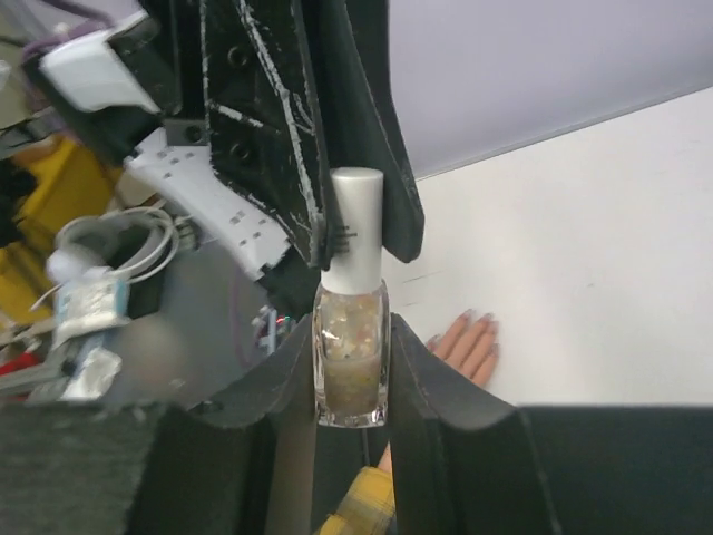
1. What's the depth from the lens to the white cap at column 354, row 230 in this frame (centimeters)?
10.6 cm or so.
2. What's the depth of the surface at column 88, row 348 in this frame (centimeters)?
76.0 cm or so.
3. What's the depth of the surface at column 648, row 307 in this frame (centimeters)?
48.6 cm or so.
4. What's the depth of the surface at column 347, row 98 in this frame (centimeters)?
10.9 cm or so.
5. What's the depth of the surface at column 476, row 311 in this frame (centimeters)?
55.7 cm or so.
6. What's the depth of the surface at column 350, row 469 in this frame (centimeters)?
48.1 cm or so.
